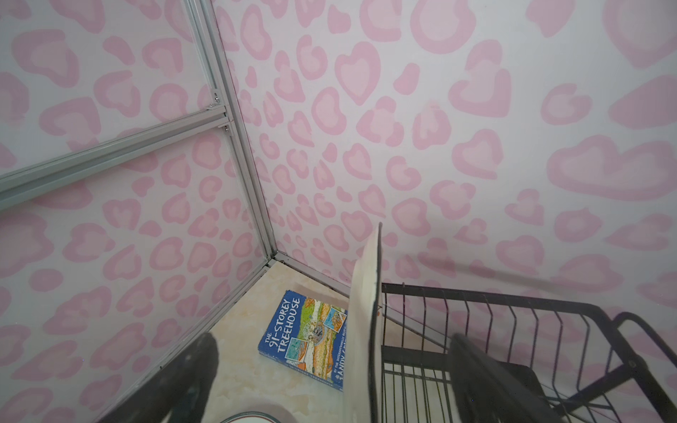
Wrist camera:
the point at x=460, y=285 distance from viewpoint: 0.441 metres.
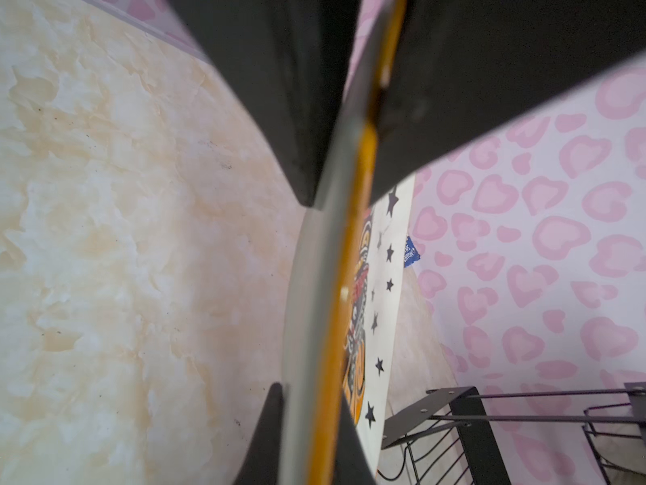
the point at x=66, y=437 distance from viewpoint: 0.157 metres.
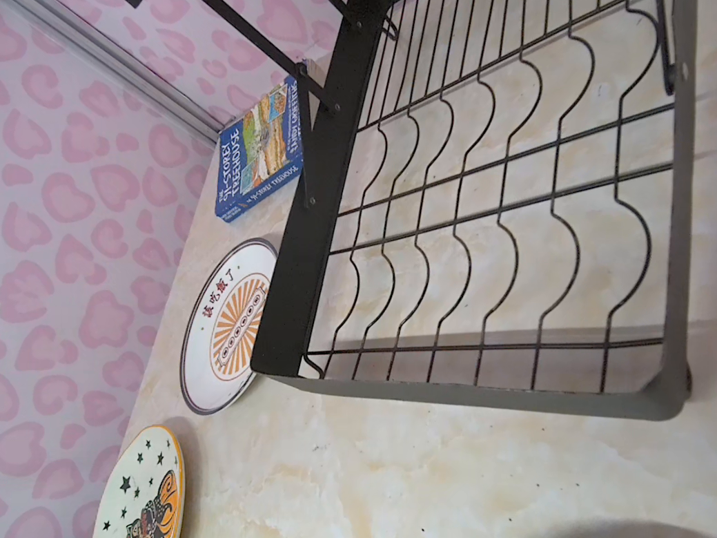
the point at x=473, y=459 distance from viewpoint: 0.282 metres.
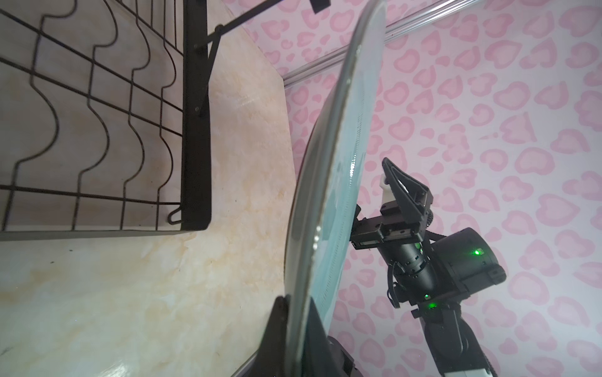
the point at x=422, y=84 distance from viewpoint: 0.645 metres.
